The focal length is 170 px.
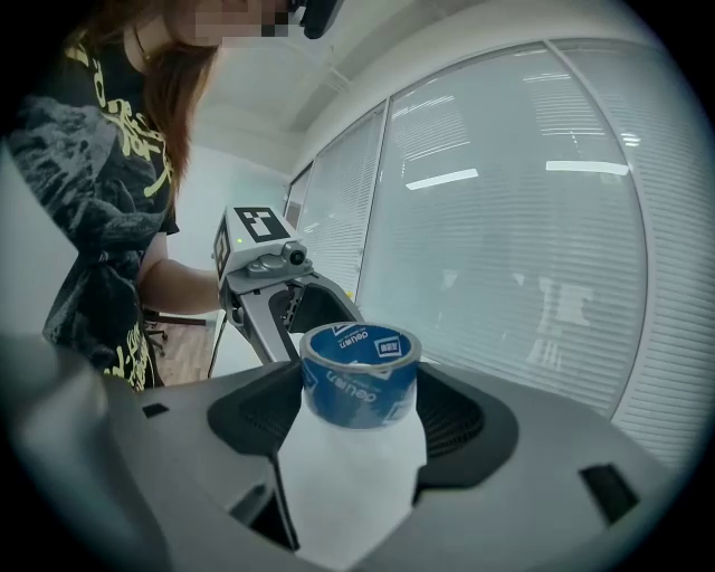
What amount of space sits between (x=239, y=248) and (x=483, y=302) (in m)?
0.60

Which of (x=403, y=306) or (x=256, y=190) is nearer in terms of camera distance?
(x=403, y=306)

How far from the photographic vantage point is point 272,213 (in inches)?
7.51

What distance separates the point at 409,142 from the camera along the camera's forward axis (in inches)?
27.55

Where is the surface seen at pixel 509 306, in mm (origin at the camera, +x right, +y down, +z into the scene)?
(443, 69, 392)

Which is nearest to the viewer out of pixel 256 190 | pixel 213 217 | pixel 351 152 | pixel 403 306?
pixel 403 306

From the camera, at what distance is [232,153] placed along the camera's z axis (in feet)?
5.92

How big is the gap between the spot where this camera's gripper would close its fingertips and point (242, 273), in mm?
133

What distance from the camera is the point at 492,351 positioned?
414 mm

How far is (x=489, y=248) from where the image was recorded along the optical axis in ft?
1.47

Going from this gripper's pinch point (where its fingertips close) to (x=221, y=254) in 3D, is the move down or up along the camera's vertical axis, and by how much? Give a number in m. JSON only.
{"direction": "up", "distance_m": 0.083}

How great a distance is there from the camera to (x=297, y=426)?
21.3 centimetres

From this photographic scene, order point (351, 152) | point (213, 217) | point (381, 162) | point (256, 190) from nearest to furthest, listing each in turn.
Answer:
point (381, 162) < point (351, 152) < point (213, 217) < point (256, 190)

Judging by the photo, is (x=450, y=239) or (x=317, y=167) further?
(x=317, y=167)

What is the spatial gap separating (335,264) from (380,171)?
0.62 meters

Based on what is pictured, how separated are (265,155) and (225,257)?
3.06 metres

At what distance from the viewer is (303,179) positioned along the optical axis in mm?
1948

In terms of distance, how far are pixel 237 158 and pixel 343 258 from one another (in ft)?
8.49

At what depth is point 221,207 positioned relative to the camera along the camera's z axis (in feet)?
6.09

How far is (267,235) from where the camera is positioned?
0.542ft

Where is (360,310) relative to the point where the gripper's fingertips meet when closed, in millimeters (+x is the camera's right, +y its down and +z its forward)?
(16, 84, 740)

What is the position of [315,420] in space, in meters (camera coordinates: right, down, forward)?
(-0.073, 0.233, 0.233)

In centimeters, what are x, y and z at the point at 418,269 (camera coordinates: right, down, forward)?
(23.4, -5.2, 63.6)

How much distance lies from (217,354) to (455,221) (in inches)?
33.11

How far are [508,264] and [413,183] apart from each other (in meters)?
0.52

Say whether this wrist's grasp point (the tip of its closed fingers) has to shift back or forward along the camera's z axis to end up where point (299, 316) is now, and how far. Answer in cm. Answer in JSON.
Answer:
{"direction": "forward", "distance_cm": 9.5}

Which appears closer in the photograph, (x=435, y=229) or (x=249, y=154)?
(x=435, y=229)
